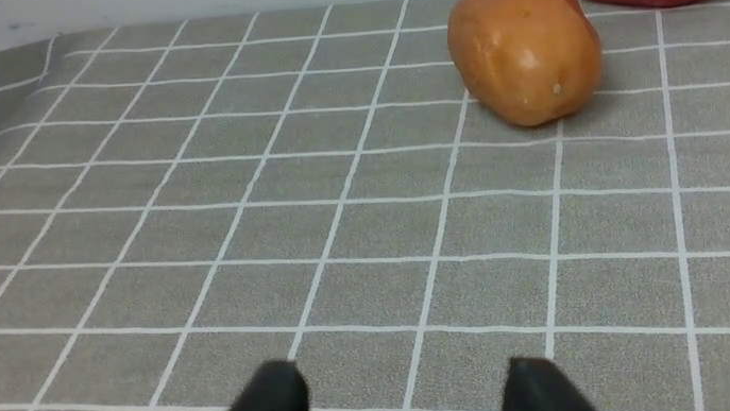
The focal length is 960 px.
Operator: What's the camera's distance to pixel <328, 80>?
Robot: 50.7 centimeters
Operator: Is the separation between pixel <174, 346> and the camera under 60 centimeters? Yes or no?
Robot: yes
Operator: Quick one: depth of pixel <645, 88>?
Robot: 44.3 centimeters
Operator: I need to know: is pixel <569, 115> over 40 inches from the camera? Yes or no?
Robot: no
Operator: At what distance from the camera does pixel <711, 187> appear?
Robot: 37.9 centimeters
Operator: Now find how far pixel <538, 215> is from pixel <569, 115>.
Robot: 7.2 centimeters
